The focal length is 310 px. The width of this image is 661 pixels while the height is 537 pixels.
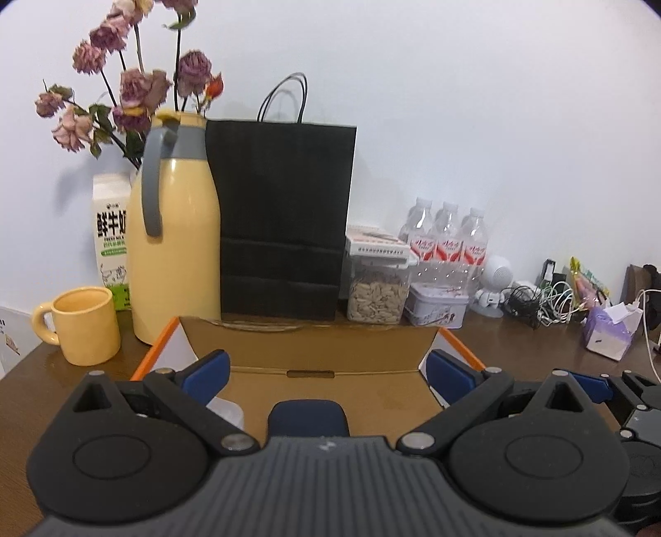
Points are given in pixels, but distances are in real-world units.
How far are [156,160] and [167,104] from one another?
233mm

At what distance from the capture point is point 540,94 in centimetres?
53.4

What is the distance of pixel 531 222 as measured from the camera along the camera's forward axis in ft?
2.09

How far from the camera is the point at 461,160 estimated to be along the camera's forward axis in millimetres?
582

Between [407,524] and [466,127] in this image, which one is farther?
[466,127]

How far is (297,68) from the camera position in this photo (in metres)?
0.50

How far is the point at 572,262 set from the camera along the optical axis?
648mm

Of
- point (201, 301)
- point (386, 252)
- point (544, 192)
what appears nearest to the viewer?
point (201, 301)

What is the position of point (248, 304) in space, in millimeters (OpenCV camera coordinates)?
(-138, 48, 516)

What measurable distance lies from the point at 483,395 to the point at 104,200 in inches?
20.63

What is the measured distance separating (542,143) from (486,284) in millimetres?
392

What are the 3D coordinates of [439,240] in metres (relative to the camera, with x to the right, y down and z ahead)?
(0.221, -0.072, 0.588)

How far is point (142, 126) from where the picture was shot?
35.5 cm

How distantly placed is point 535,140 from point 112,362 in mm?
933

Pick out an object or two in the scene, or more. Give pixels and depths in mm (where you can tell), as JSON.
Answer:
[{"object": "black paper bag", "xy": [285, 215], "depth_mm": 483}, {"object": "seed jar", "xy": [378, 289], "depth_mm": 510}, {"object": "tin", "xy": [438, 305], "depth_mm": 524}, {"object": "yellow jug", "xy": [174, 248], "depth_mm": 340}, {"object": "tissue pack", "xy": [607, 338]}, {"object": "dark blue case", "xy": [308, 417], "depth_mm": 260}]

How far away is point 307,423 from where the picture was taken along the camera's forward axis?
25.2cm

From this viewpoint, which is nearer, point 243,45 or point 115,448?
point 115,448

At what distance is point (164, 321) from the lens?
0.36 metres
